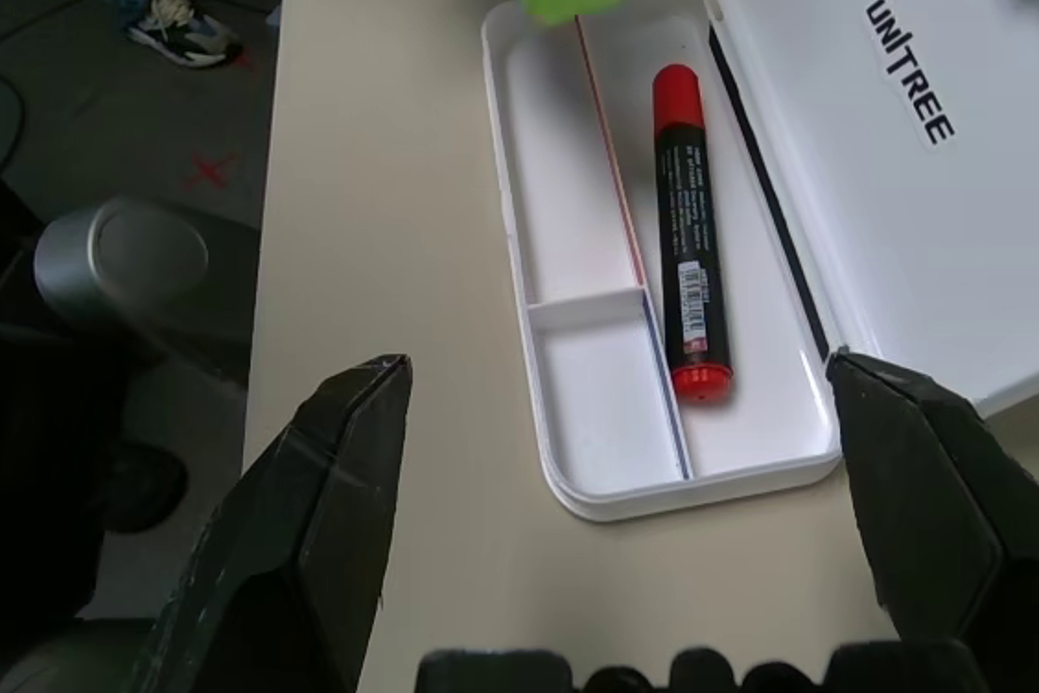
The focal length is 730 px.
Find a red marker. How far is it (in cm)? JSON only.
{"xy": [686, 249], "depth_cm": 21.9}
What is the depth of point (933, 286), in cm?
18.6
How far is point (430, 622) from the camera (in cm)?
18.9
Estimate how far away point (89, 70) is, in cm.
138.8
